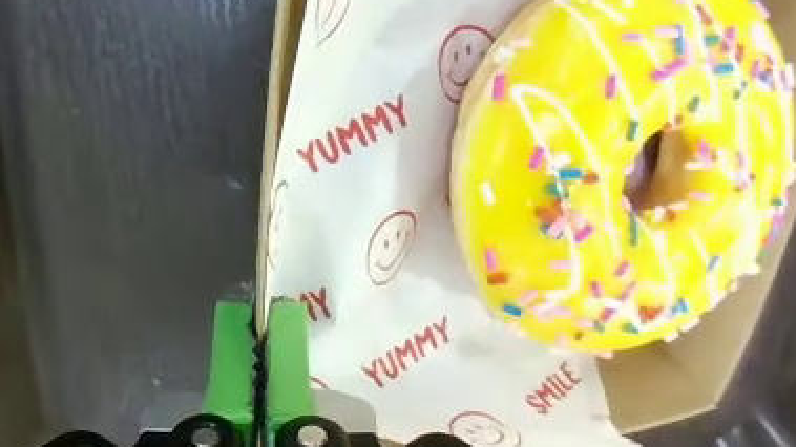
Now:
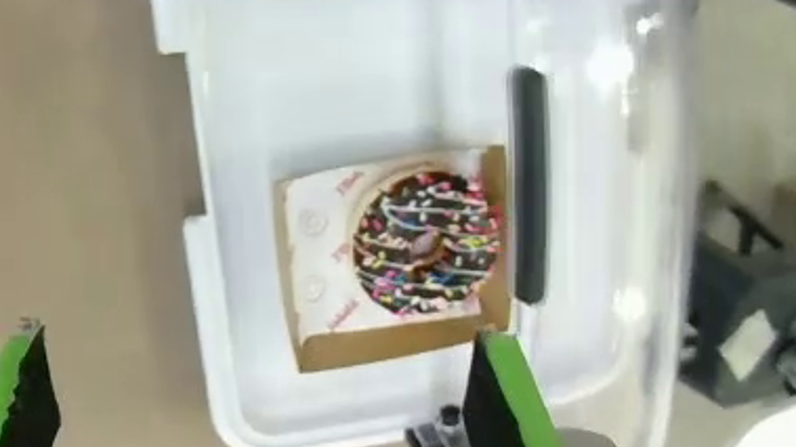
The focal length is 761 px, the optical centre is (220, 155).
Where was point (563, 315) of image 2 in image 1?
out of view
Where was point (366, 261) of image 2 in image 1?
out of view
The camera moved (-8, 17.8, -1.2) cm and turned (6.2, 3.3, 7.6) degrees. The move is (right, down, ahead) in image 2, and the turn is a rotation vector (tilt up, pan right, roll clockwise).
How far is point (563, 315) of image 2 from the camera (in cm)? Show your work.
Match in image 1: out of view, so can't triangulate
Depth by eye ~ 49.4 cm
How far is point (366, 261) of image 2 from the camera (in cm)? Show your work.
Match in image 1: out of view, so can't triangulate
Depth by eye ~ 44.1 cm
